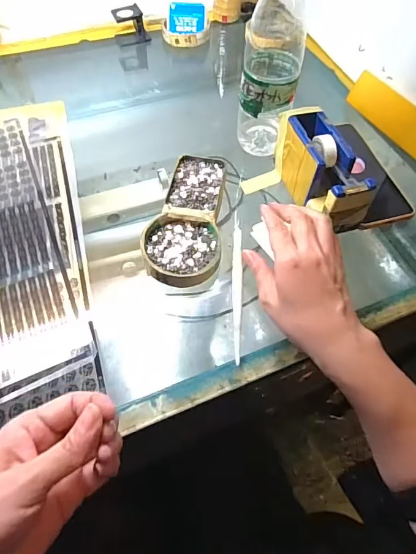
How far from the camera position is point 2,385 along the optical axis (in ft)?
1.16

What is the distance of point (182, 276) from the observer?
1.302ft

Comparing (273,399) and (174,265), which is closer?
(174,265)

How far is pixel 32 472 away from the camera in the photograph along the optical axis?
10.05 inches

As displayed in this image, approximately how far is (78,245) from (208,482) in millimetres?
396

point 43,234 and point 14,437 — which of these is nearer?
point 14,437

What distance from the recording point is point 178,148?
786 mm

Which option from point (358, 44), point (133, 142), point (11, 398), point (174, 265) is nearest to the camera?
point (11, 398)

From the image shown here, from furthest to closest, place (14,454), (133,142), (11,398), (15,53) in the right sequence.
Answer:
(133,142) > (15,53) > (11,398) > (14,454)

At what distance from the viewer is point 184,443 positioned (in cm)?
63.1

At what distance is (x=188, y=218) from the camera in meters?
0.43

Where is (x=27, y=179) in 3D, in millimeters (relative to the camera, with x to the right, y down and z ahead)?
(-217, -120, 471)

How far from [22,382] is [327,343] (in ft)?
0.83

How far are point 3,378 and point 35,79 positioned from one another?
1.991 feet

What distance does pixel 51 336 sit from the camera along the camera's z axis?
1.237 feet

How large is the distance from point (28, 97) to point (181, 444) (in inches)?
26.46

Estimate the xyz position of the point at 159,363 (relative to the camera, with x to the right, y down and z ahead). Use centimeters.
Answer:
(-7.4, 12.5, 64.3)

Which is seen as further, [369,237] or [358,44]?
[369,237]

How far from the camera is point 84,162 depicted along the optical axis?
74.8 centimetres

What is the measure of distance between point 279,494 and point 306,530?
0.05 m

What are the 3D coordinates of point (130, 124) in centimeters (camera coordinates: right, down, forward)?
(-16.0, -31.9, 78.7)

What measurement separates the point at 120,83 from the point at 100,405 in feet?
2.34

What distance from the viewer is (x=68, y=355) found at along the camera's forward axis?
0.37 meters
